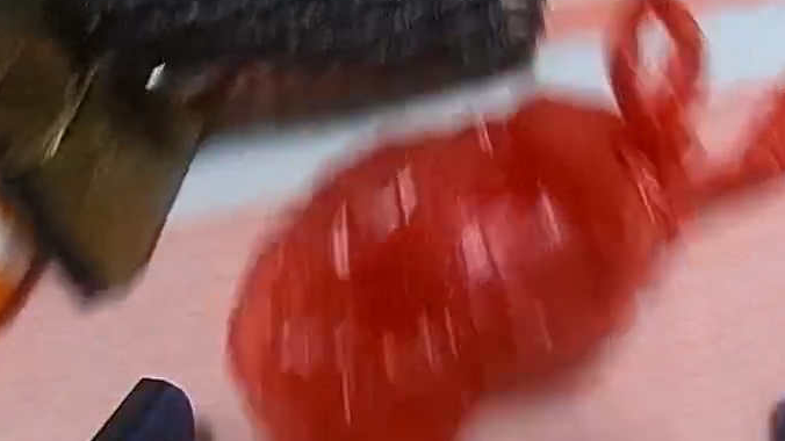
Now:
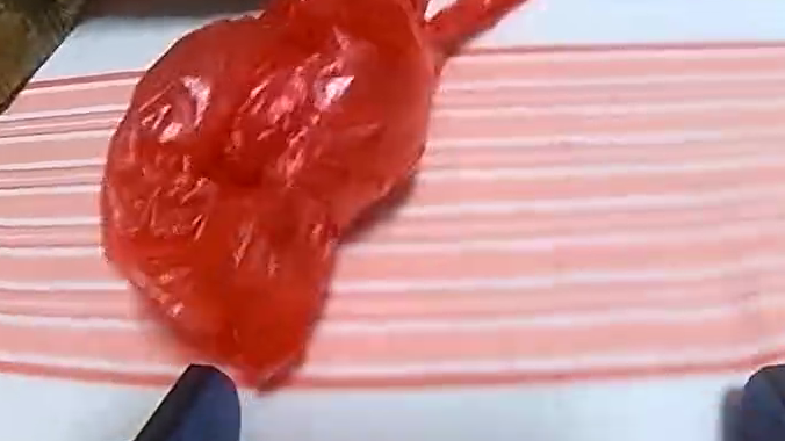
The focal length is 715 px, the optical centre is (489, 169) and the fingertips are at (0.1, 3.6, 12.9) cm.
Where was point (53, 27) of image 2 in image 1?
[175, 166]
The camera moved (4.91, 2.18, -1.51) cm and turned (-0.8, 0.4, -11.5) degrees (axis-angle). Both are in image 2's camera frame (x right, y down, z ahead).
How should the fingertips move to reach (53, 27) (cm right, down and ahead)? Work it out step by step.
Match in image 1: (175, 166)
Lens distortion: too large to triangulate
Estimated depth ≈ 17.4 cm
Right of the camera ≈ -12.4 cm
Down from the camera ≈ -4.1 cm
From the fingertips = (right, down, depth) - fingertips = (-12.4, -4.1, 17.4) - (0.1, 3.6, 12.9) = (-12.5, -7.7, 4.5) cm
Would closing now pinch that exact spot? no
